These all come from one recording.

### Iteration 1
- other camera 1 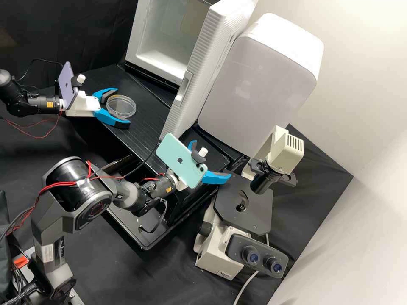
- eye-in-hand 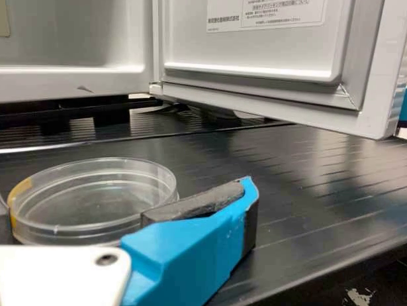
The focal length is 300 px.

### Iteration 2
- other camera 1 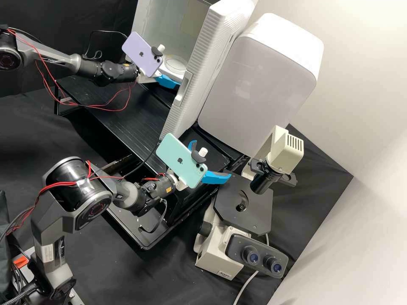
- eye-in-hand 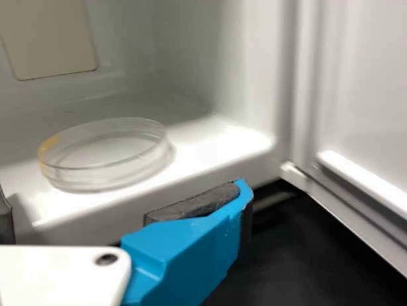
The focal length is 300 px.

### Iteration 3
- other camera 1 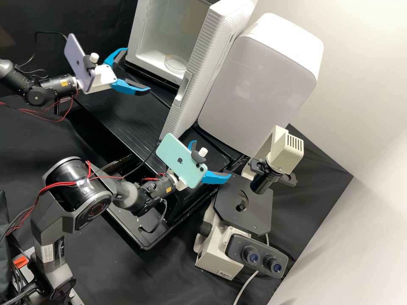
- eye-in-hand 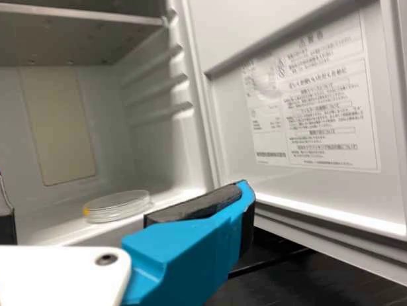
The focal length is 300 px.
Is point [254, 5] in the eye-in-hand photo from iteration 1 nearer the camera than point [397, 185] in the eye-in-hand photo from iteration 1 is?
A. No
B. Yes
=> A
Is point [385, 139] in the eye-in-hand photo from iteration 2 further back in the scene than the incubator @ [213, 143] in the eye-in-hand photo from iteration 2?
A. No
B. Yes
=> A
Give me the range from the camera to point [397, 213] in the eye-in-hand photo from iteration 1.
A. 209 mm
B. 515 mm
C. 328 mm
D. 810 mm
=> A
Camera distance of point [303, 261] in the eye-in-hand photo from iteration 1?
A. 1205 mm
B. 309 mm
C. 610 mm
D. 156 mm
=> D
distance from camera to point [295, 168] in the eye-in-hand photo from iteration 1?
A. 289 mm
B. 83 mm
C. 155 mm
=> A
